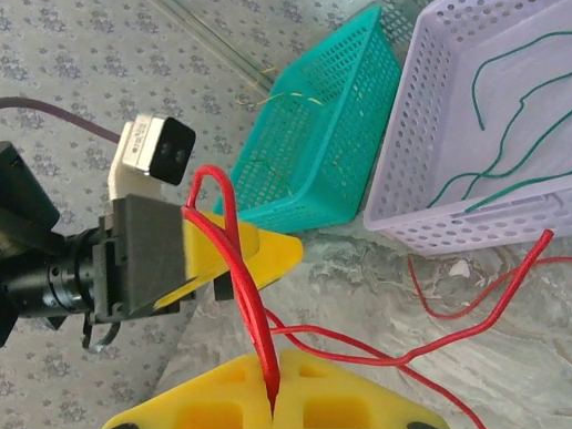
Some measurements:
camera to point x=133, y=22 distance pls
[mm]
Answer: 832 mm
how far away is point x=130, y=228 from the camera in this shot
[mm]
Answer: 211 mm
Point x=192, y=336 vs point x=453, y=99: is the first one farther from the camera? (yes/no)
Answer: yes
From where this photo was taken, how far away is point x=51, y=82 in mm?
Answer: 749 mm
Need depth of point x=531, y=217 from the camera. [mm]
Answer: 331 mm
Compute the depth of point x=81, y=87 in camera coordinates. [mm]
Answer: 776 mm
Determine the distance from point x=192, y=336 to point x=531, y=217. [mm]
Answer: 594 mm
